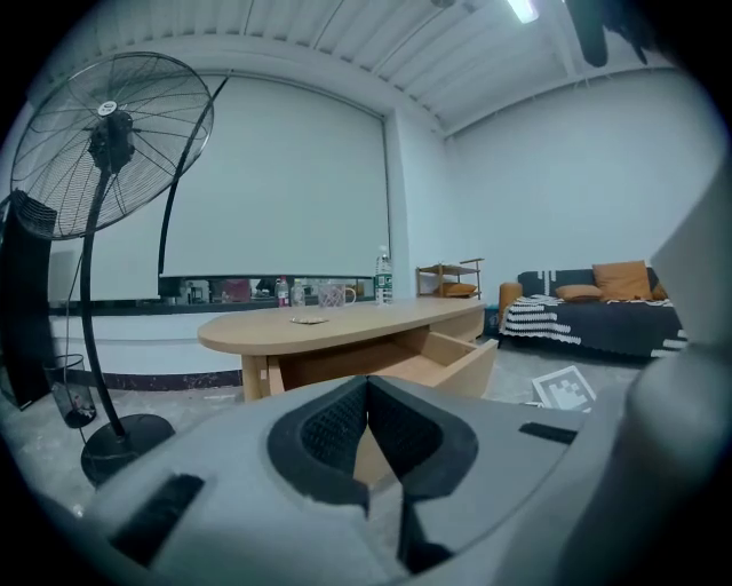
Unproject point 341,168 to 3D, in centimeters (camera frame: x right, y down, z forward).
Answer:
(-21.7, -109.7, 132.3)

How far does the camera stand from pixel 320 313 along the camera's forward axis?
472 mm

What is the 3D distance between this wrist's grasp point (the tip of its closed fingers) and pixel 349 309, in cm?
45.9

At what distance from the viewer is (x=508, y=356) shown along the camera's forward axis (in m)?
1.047

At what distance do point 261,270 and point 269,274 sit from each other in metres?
0.057

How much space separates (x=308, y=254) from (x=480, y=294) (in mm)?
1956

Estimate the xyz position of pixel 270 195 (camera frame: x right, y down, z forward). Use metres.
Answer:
(-0.670, -0.688, 1.027)

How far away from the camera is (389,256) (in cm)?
163.7

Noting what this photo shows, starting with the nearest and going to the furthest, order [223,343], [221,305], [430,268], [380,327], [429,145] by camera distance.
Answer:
[223,343] → [380,327] → [221,305] → [430,268] → [429,145]

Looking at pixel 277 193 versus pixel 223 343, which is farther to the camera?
pixel 277 193

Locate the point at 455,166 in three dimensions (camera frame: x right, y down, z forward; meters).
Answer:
(1.259, -1.778, 1.942)

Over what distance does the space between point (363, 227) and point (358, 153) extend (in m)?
0.783

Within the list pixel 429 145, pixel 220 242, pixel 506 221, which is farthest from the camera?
pixel 429 145

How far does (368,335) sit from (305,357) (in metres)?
0.195

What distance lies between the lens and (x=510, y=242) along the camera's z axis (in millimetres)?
1559

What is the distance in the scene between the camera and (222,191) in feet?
2.774

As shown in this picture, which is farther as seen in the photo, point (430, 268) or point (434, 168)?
point (434, 168)

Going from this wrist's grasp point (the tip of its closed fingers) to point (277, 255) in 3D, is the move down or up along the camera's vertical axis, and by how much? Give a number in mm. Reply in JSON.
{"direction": "up", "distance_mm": 305}

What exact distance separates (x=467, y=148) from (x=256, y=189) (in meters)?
2.643

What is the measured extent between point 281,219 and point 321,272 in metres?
0.482

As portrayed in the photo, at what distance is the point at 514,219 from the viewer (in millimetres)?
1492

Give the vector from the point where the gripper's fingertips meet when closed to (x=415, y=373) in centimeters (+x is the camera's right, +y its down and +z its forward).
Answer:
(8.9, 10.4, 20.1)

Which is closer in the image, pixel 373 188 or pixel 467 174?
pixel 373 188

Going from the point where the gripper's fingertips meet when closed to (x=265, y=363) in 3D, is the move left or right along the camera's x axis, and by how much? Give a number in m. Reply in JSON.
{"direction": "left", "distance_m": 0.164}

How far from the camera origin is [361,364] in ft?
1.167

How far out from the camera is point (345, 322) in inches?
13.65

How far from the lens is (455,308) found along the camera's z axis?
499mm
